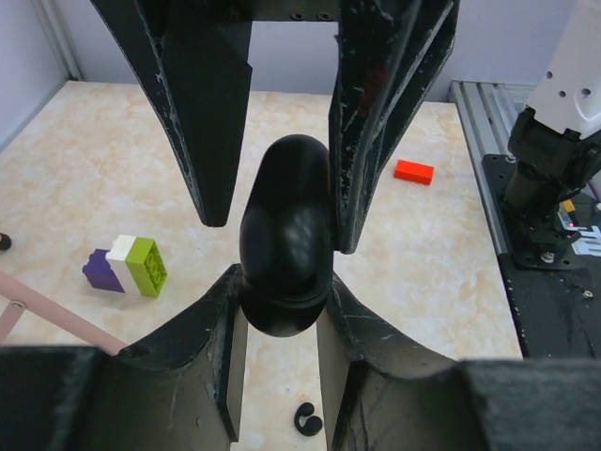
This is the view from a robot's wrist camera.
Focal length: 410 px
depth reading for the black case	10 centimetres.
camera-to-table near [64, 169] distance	59 centimetres.
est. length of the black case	6 centimetres.
